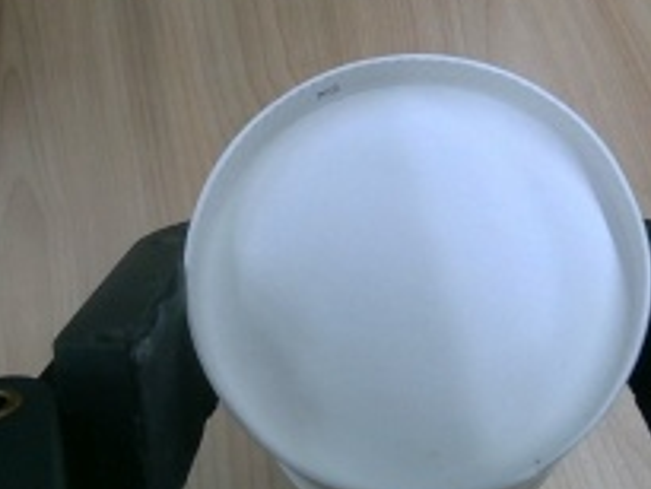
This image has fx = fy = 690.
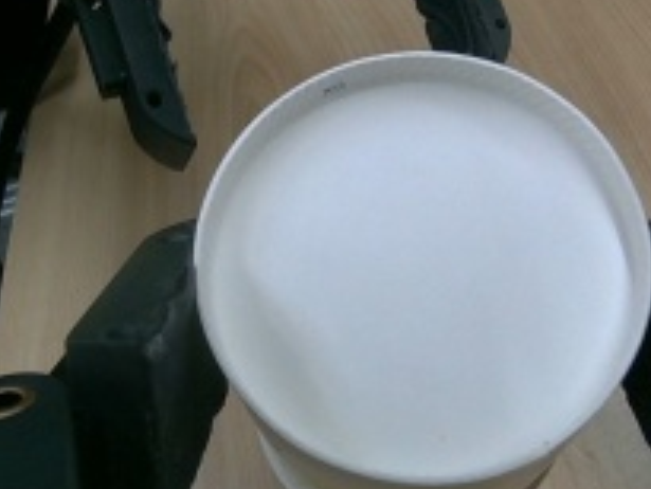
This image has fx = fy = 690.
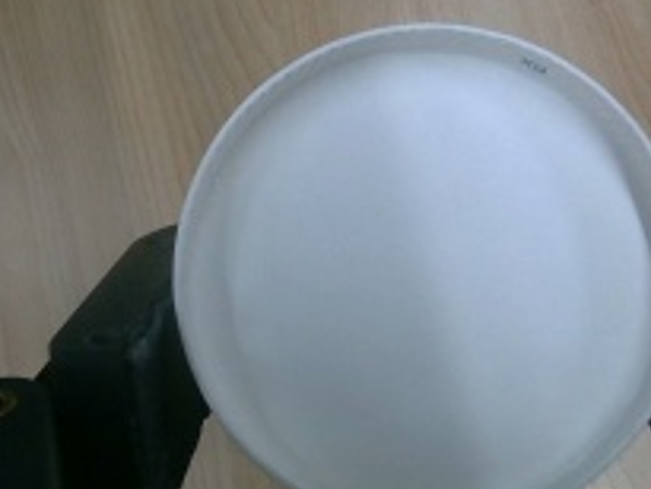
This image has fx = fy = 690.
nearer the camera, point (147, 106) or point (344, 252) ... point (344, 252)
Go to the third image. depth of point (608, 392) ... 73mm
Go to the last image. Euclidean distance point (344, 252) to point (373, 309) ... 7mm
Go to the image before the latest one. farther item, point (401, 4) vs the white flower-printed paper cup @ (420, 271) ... point (401, 4)
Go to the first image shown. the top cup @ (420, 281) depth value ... 80mm
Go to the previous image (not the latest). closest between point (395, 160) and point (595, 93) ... point (395, 160)
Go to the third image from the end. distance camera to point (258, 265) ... 82mm
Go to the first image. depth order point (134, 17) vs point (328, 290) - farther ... point (134, 17)
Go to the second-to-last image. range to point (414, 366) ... 77mm
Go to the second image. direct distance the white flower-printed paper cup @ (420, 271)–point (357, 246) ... 8mm
